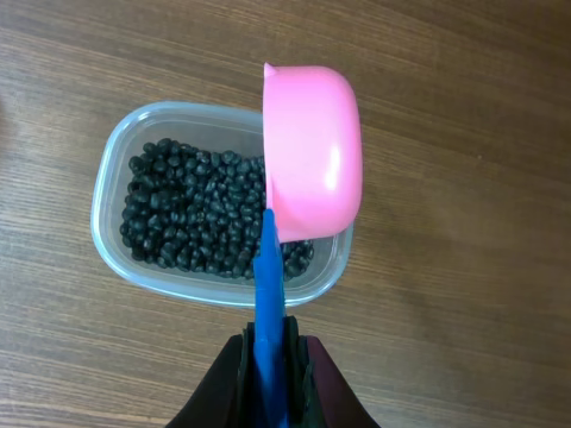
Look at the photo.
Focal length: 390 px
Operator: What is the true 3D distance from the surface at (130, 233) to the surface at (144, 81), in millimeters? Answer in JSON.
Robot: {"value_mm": 137}
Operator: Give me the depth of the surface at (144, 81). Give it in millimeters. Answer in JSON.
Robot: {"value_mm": 310}
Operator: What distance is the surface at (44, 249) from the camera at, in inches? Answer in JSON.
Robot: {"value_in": 11.0}
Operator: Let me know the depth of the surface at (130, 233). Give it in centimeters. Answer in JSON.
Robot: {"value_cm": 24.7}
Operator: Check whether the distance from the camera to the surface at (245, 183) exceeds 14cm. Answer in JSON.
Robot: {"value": true}
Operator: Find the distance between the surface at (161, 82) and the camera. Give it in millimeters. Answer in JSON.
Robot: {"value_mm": 313}
